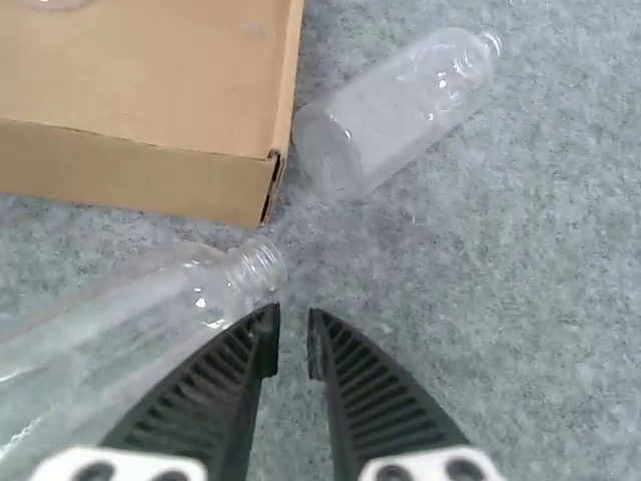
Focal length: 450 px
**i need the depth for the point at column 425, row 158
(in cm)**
21.1 centimetres

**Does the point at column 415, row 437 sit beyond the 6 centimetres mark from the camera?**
yes

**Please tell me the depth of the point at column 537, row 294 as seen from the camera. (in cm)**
20.0 centimetres

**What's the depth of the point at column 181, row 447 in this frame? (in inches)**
3.1 inches

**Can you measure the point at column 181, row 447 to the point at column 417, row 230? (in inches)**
5.5 inches

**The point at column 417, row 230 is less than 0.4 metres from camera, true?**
yes

